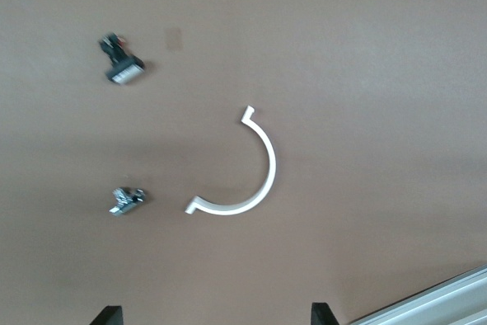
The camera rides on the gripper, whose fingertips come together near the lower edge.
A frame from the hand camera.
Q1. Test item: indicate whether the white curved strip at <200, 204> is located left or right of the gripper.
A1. Left, that's it.

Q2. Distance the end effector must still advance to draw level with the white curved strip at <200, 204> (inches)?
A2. Something like 14 in.

